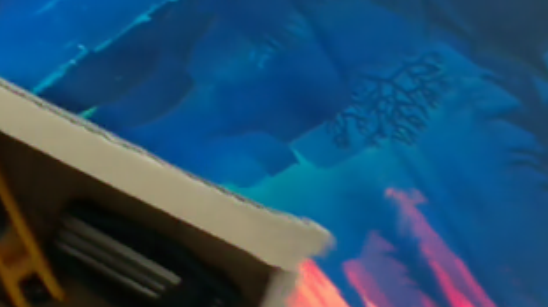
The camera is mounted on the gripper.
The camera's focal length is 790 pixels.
The camera depth at the spot at (376, 220) is 18.6 inches.
In camera coordinates, the spot at (376, 302) has a depth of 18.6 inches.
The spot at (415, 4) has a depth from the camera of 18.6 inches.
The camera sees the spot at (478, 135) at a depth of 18.6 inches.
The spot at (100, 278) sits 17.8 inches from the camera.
The distance separating the spot at (376, 220) and the spot at (100, 278) is roughly 6.5 inches.
The spot at (482, 174) lies at roughly 18.6 inches from the camera.
From where the picture was taken, the spot at (14, 264) is about 17.5 inches away.
